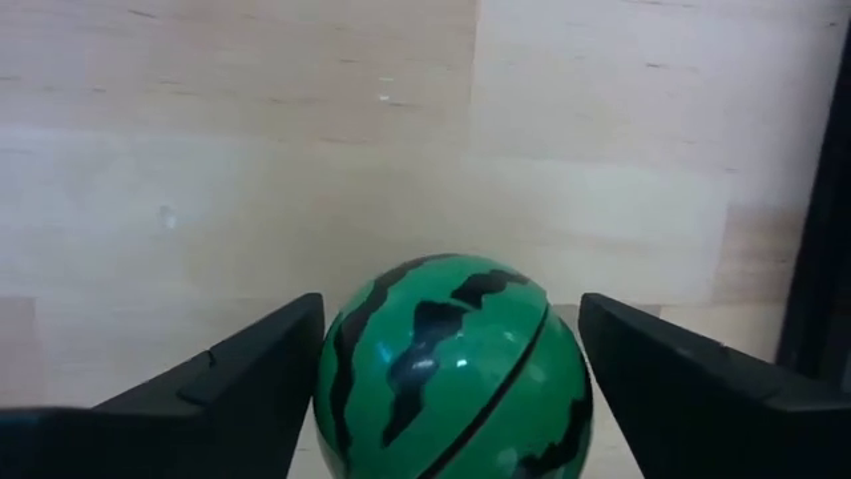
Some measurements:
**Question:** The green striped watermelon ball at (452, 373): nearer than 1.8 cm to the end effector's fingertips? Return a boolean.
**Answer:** False

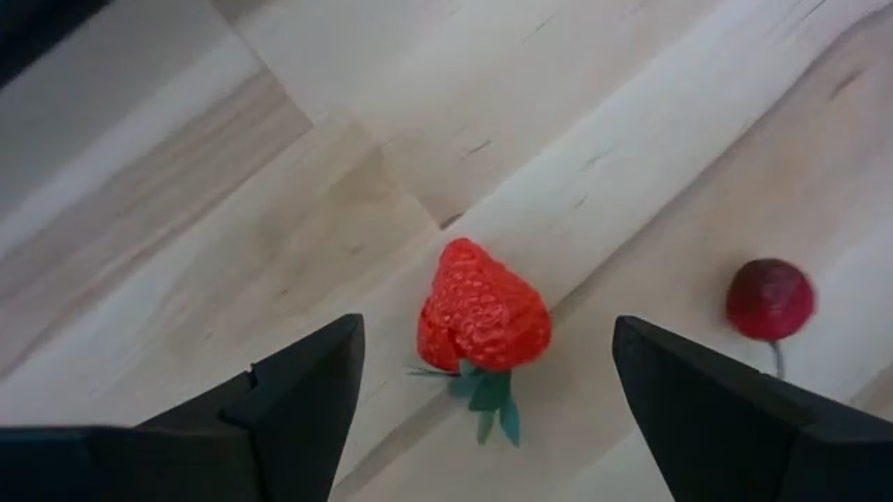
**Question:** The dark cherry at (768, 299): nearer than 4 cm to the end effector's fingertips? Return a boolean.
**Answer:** False

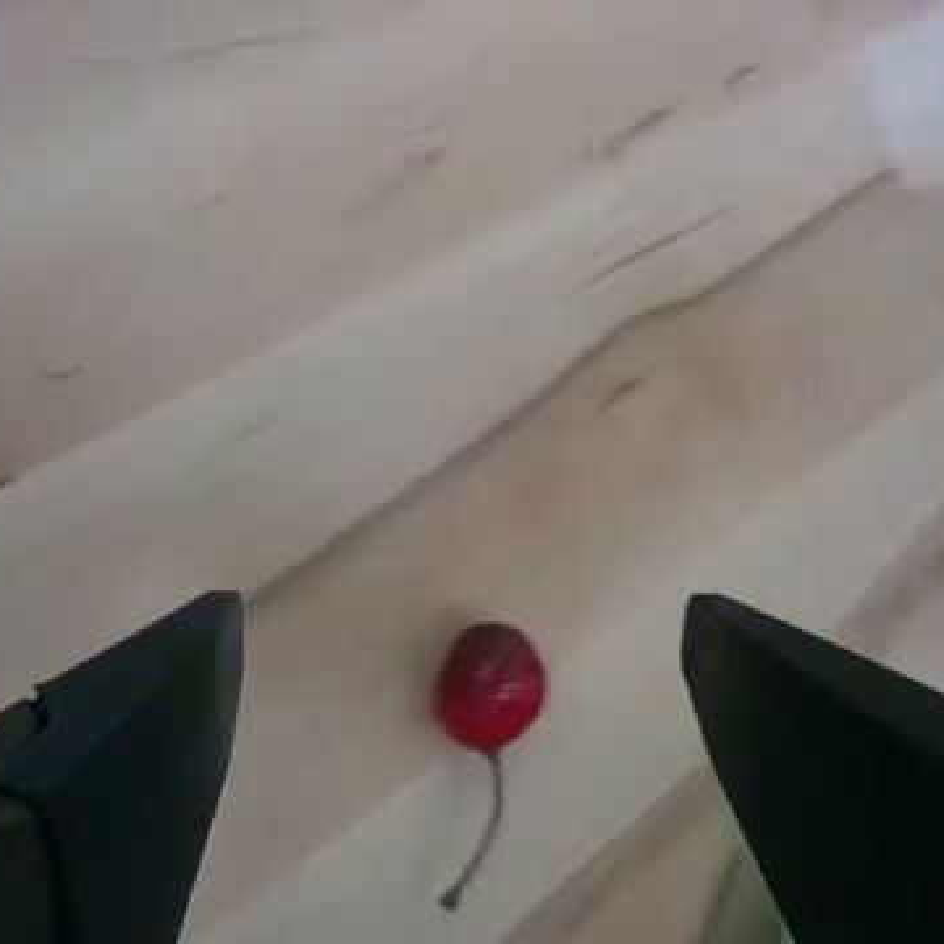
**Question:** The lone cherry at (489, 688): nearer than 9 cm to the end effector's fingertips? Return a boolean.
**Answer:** True

